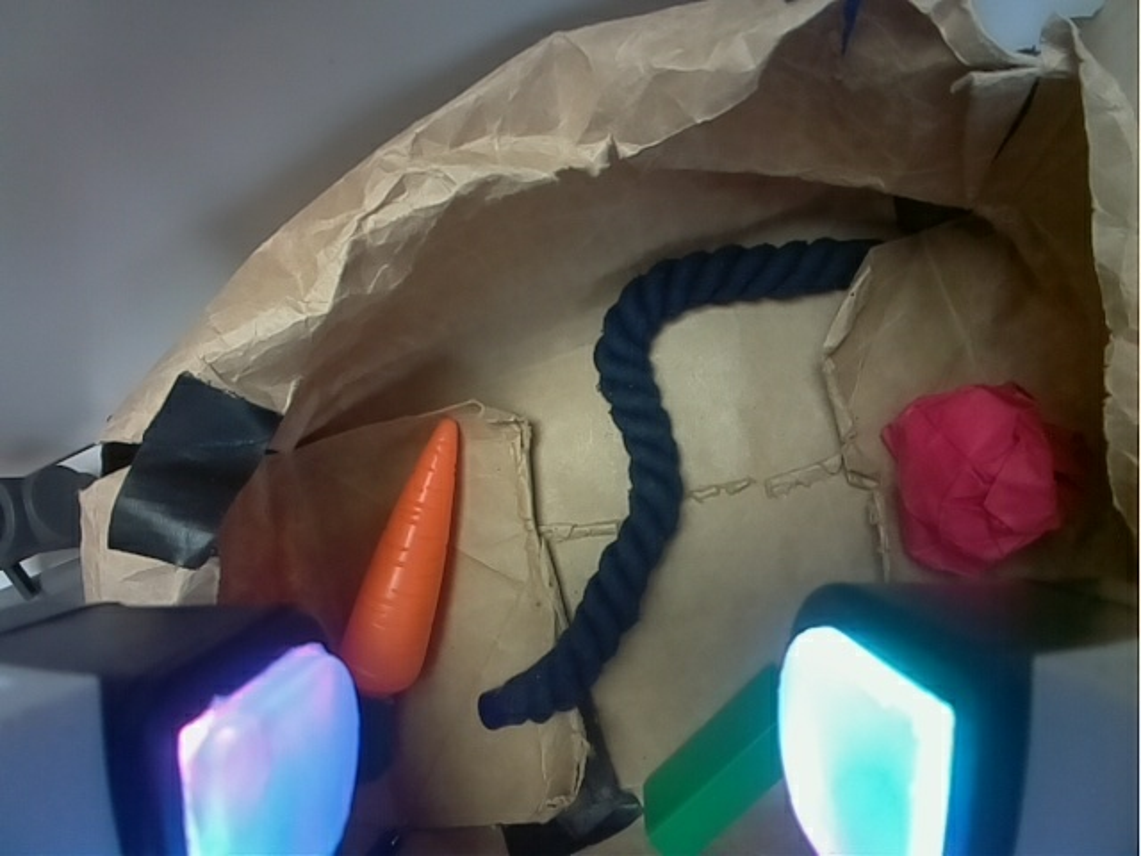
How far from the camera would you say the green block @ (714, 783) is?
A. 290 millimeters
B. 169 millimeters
B
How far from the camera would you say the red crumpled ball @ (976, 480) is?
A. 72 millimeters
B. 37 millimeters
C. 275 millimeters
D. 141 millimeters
D
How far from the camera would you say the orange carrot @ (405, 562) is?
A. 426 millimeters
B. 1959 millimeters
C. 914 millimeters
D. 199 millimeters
D
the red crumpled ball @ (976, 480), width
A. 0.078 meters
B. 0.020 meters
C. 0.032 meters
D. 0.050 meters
D
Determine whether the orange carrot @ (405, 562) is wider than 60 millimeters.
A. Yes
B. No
B
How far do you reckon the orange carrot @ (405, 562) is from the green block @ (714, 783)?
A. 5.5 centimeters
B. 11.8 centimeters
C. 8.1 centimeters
B
